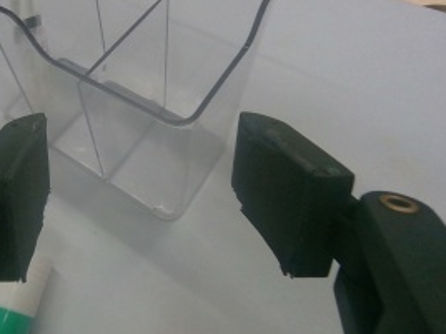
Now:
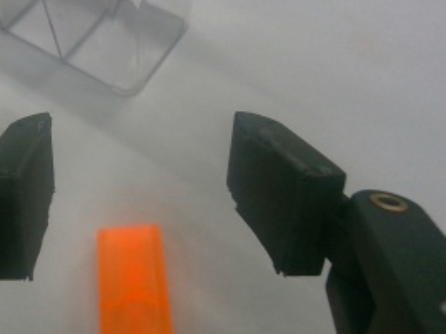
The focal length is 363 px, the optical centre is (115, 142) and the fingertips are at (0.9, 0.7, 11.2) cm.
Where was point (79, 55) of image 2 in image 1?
[121, 174]
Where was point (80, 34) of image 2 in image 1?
[123, 152]
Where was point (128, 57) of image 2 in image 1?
[171, 178]
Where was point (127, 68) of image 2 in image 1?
[169, 191]
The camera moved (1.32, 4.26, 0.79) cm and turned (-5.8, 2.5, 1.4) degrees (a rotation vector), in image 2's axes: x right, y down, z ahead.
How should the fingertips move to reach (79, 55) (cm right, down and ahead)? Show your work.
In image 1: (121, 174)
Lens distortion: small
Without the rotation = (121, 174) rotated by (5.8, -2.5, -1.4) degrees = (105, 137)
Parallax in y = 137 − 55 = 82 px
Pixels from centre = 137 − 142 = -5 px
Depth = (focal length × move down − pixels from centre × move ahead) ÷ parallax = (363 × 4.26 − (-5) × 0.79) ÷ 82 = (1546.38 − (-3.95)) ÷ 82 = 1550.33 ÷ 82 = 18.9 cm
Right of the camera = (x − centre x) × depth ÷ focal length = (79 − 115) × 18.9 ÷ 363 = -1.9 cm
Down from the camera = (y − centre y) × depth ÷ focal length = (55 − 142) × 18.9 ÷ 363 = -4.5 cm
From the fingertips = (right, down, depth) − fingertips = (-1.9, -4.5, 18.9) − (0.9, 0.7, 11.2) = (-2.8, -5.2, 7.7) cm
Is that point where the fingertips would close? no
